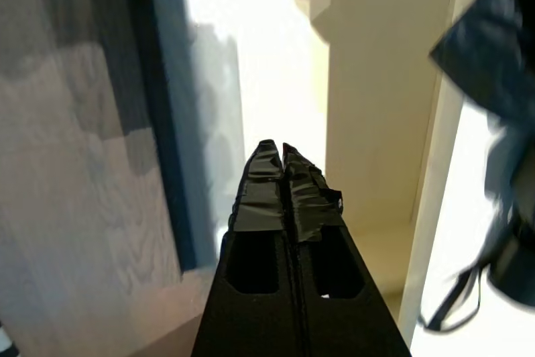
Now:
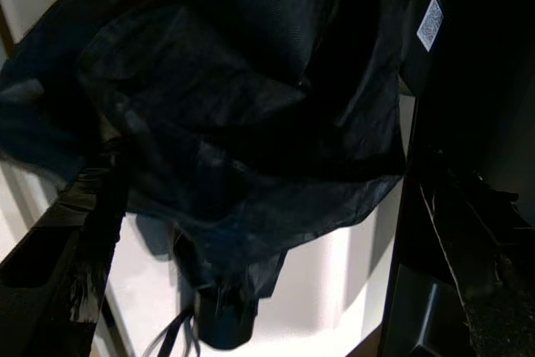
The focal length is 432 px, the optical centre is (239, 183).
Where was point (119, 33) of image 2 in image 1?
moved
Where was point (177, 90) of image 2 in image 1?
out of view
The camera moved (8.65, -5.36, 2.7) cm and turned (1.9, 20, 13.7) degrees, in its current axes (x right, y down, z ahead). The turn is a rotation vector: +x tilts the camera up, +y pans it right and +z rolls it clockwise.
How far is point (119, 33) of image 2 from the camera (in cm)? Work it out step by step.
In image 1: it moved, so can't triangulate
Estimated depth ≈ 11.6 cm
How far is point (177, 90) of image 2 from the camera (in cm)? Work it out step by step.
In image 1: out of view, so can't triangulate
Estimated depth ≈ 12.8 cm
